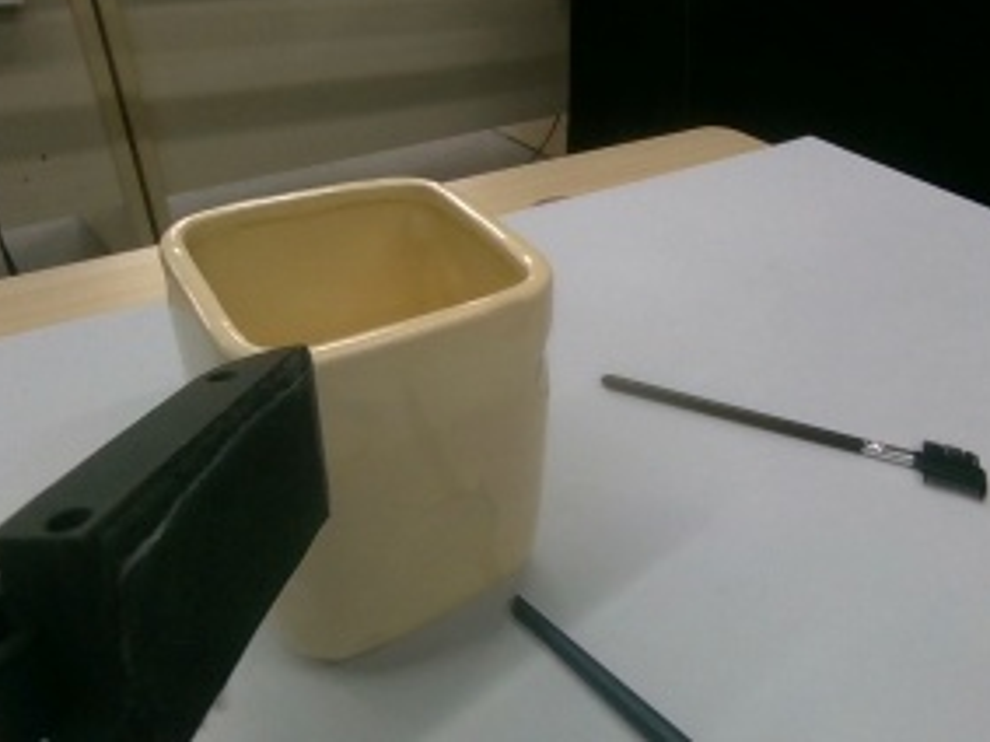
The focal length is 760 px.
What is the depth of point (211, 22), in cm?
125.8
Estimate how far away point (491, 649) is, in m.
0.22
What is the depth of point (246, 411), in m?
0.07
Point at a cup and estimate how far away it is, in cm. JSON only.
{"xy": [362, 271], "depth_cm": 24.0}
